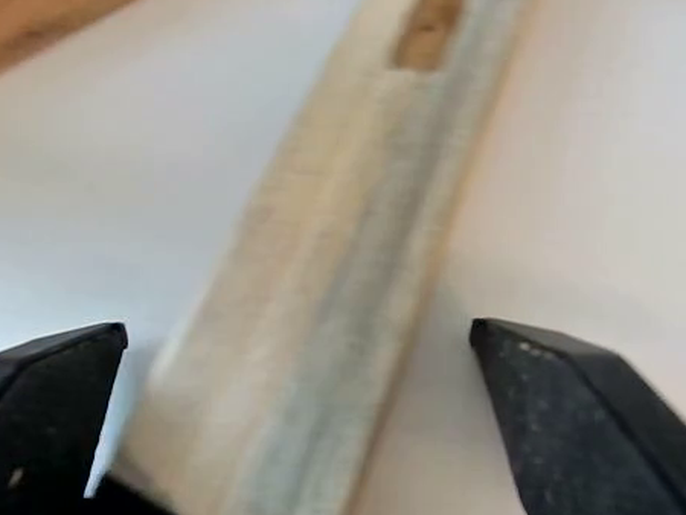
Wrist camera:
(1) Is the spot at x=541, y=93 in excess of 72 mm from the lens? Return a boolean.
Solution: true
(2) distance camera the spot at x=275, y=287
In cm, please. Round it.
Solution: 9 cm
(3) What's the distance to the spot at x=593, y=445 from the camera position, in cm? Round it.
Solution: 6 cm
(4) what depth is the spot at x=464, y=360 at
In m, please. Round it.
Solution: 0.10 m
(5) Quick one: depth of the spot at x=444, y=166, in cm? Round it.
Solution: 11 cm
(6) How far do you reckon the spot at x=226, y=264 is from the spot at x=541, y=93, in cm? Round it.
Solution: 10 cm
